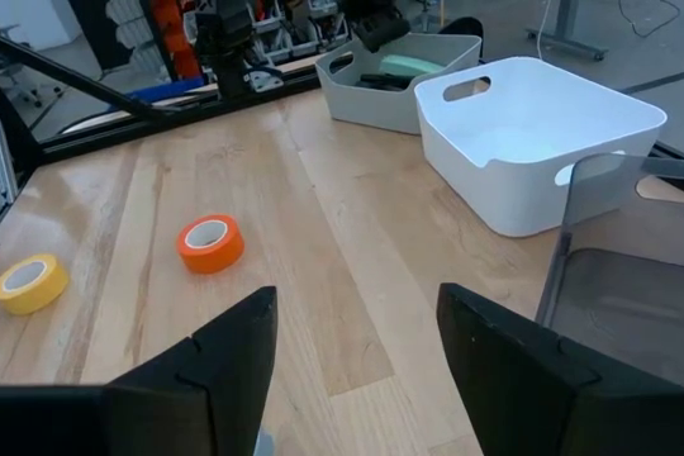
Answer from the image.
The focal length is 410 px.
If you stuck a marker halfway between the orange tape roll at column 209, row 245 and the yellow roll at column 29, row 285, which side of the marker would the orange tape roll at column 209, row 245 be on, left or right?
Right
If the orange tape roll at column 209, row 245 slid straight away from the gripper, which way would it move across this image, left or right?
Left
